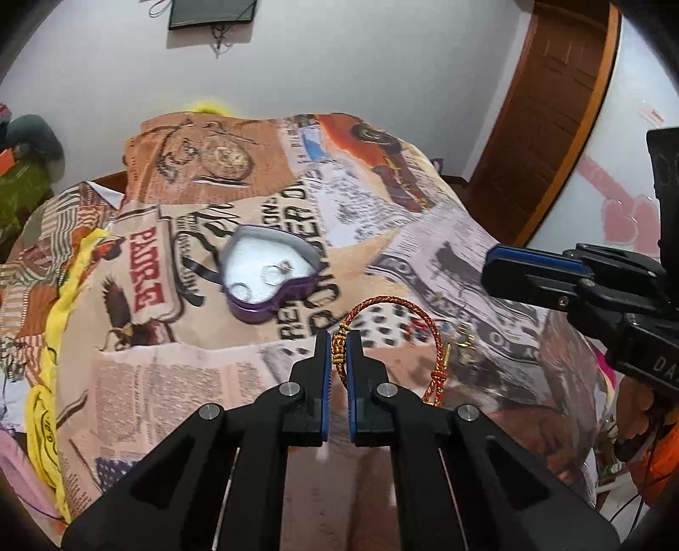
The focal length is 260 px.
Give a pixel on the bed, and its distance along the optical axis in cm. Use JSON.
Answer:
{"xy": [424, 254], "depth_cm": 29.5}

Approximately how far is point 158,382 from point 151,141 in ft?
1.583

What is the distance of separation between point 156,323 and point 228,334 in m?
0.071

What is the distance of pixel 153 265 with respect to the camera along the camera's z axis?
0.222 metres

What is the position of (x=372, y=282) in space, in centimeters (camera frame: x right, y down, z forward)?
(3.1, 0.9, 25.2)

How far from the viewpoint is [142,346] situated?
7.00 inches

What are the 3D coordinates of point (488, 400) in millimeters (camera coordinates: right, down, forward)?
(115, 99, 161)

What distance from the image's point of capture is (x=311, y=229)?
0.325 meters

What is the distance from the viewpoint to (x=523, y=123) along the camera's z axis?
4.420 feet

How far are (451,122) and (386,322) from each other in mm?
1993

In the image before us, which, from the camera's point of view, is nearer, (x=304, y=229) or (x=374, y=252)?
(x=374, y=252)

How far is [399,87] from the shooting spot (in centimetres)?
127.8

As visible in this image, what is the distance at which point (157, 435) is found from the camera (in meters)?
0.131

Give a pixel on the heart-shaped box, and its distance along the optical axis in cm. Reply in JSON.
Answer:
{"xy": [268, 278], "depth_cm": 24.0}

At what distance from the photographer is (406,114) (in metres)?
1.452

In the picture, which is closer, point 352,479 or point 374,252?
point 352,479

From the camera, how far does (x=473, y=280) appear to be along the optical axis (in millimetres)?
295

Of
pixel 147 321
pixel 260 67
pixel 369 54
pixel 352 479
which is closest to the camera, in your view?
pixel 352 479

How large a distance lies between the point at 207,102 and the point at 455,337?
140.2 centimetres
